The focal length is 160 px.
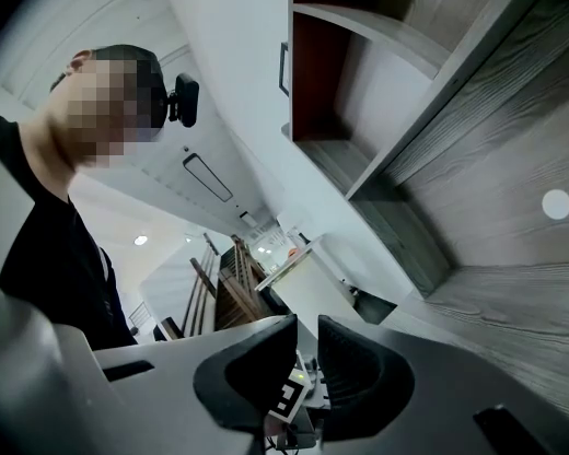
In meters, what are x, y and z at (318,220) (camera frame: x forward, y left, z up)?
(1.245, -0.262, 0.056)

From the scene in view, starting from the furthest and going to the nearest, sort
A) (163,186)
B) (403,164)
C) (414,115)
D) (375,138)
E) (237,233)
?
(237,233)
(163,186)
(375,138)
(403,164)
(414,115)

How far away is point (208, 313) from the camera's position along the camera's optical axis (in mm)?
3445

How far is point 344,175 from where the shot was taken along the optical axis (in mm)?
390

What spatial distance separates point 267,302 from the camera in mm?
3298

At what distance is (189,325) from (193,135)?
10.426 feet

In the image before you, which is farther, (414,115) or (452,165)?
(452,165)

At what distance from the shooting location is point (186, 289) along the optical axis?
3.51 metres

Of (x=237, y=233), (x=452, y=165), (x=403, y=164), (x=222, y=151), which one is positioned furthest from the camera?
(x=237, y=233)

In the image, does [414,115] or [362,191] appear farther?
[362,191]

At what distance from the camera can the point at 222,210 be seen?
12.014 ft

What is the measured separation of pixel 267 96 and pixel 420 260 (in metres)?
0.84

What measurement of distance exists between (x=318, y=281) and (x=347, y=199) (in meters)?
0.61

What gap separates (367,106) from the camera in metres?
0.29

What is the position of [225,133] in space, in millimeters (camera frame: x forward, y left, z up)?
(2078, 811, 1263)

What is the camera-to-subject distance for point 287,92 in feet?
1.46

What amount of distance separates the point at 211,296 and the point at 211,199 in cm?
260.1

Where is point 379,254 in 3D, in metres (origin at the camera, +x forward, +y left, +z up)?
(0.700, -0.448, -0.125)

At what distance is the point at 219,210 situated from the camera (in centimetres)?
357.4

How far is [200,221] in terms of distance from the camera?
10.116 feet

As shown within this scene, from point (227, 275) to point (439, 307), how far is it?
7.959ft

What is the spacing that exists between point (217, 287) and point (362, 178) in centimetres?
503.8

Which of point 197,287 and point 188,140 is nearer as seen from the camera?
point 188,140
